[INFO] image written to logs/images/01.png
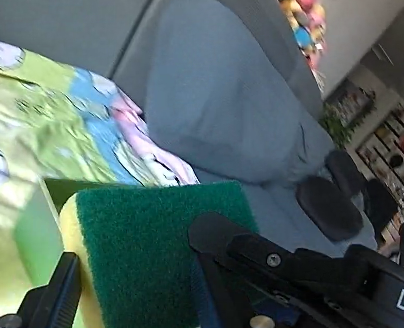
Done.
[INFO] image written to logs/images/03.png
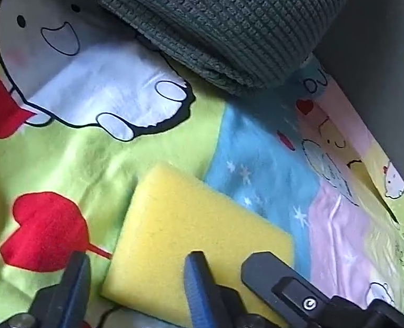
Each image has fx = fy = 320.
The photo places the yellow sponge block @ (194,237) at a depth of 5.2 inches.
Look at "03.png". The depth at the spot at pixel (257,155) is 9.4 inches.
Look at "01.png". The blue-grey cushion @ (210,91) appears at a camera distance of 24.9 inches.
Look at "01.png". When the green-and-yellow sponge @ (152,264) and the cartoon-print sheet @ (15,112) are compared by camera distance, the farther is the cartoon-print sheet.
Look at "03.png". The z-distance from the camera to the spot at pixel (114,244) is 5.4 inches.
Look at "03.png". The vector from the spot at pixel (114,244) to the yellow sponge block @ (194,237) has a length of 1.4 inches.
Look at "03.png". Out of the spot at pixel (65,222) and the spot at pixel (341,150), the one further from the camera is the spot at pixel (341,150).
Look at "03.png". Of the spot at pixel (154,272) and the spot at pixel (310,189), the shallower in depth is the spot at pixel (154,272).
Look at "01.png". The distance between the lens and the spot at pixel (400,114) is 165.5 inches.
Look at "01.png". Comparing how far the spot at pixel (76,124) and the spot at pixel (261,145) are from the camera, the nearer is the spot at pixel (76,124).
